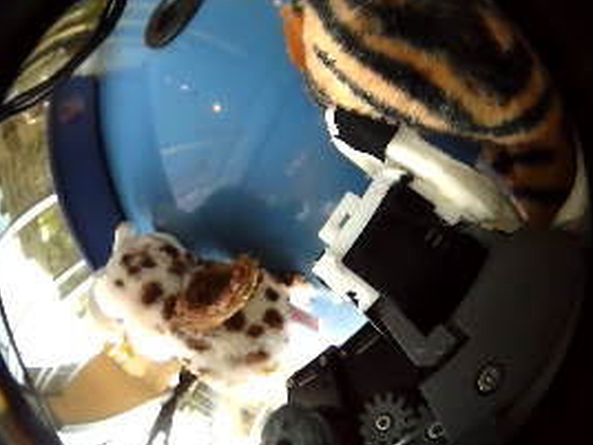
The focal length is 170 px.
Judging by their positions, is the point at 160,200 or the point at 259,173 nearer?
the point at 259,173

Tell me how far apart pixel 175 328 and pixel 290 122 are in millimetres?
122

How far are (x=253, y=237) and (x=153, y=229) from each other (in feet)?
0.51

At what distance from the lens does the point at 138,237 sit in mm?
82

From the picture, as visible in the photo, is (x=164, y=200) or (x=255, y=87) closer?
(x=255, y=87)

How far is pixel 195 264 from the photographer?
0.10 m

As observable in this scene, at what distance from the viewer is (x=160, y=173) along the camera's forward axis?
0.387 feet

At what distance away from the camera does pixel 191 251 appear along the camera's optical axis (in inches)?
6.11

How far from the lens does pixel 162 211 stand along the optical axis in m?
0.14

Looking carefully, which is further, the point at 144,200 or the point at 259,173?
the point at 144,200

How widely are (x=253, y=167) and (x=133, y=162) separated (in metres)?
0.16

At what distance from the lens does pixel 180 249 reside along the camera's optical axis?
0.10 metres

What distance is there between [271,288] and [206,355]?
0.05 meters

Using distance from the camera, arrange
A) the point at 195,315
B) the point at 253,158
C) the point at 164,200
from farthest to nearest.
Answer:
the point at 164,200, the point at 253,158, the point at 195,315

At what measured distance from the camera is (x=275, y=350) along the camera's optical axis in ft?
0.24

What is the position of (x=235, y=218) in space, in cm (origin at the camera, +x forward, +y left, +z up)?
(11.3, 4.3, 0.3)

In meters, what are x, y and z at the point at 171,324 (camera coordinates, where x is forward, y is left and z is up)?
(0.067, 0.067, -0.056)

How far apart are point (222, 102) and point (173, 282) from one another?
0.11m

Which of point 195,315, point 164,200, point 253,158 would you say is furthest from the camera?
point 164,200

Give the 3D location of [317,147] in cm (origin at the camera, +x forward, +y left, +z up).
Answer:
(7.6, -1.0, 3.6)

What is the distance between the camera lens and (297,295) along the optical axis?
12.2cm

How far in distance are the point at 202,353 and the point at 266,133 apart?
11.7 centimetres

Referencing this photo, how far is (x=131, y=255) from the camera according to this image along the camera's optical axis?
0.07 m
